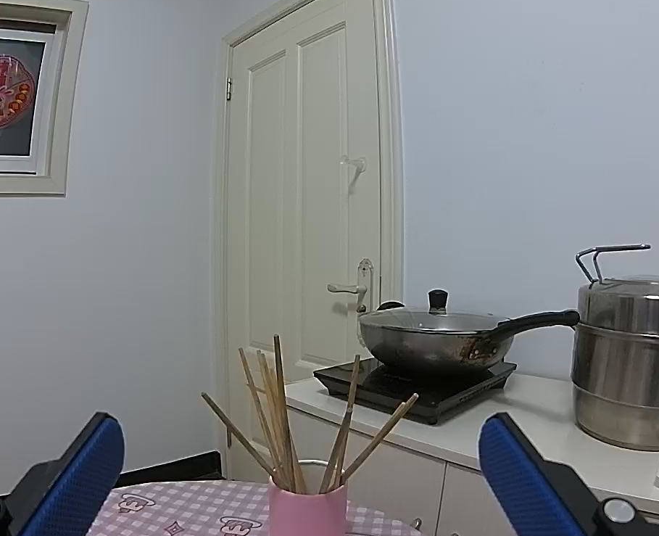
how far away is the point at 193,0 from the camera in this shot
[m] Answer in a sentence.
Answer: Along the camera's viewing axis, the point at 193,0 is 1.85 metres out.
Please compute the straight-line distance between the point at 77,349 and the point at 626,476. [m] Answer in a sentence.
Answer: The point at 626,476 lies at a distance from the point at 77,349 of about 1.75 metres.
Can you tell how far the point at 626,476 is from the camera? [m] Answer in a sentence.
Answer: From the lens, the point at 626,476 is about 0.44 metres away.
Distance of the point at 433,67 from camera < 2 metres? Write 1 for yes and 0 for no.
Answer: 1
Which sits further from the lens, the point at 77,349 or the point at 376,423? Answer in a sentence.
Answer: Comparing the point at 376,423 with the point at 77,349, the object at greater depth is the point at 77,349.
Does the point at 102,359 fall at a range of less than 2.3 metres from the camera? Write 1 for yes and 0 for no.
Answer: 1
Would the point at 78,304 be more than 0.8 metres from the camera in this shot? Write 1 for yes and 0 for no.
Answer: 1
